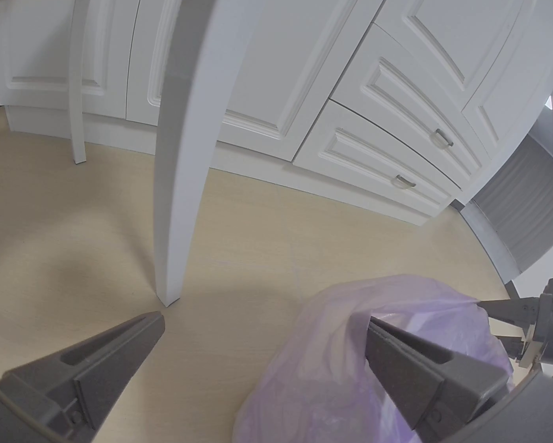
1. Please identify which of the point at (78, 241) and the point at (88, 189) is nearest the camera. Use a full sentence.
Of the point at (88, 189) and the point at (78, 241), the one nearer the lens is the point at (78, 241).
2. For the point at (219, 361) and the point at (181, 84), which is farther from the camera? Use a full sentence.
Comparing the point at (181, 84) and the point at (219, 361), the more distant object is the point at (219, 361).
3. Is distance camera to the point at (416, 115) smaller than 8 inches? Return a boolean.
False
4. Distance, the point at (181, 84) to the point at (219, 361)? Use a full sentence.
From the point at (181, 84) to the point at (219, 361) it is 12.0 inches.
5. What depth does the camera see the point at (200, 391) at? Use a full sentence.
The distance from the camera to the point at (200, 391) is 8.0 inches.
